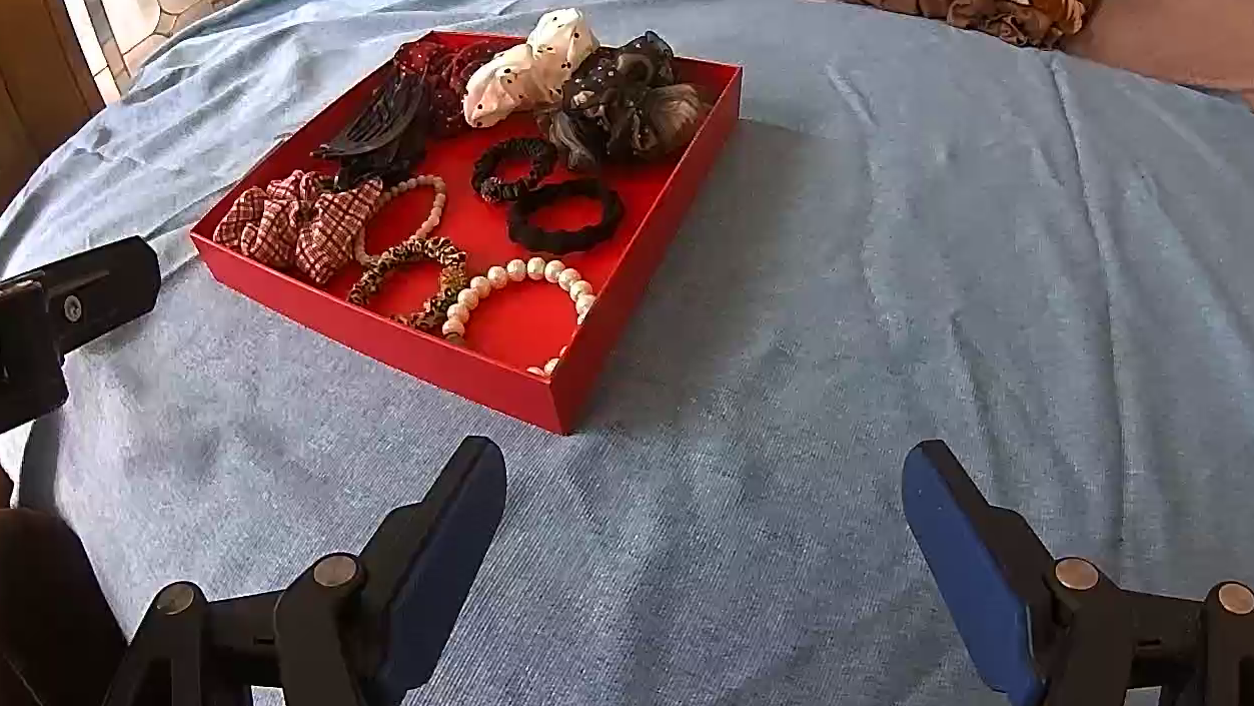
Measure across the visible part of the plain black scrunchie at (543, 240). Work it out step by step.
True span ≈ 5.6 cm
Opposite edges: (508, 230), (623, 205)
Apparent span = √((623 - 508)² + (230 - 205)²) = 118 px
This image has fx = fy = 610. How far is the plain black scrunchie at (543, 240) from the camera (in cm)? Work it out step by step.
Distance from the camera = focal length × true span / apparent span = 610 × 5.6 / 118 = 28.9 cm
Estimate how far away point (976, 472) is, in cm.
20.7
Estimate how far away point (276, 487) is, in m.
0.186
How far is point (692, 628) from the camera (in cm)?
16.7
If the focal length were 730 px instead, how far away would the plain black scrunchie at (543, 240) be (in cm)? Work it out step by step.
Distance from the camera = focal length × true span / apparent span = 730 × 5.6 / 118 = 34.6 cm
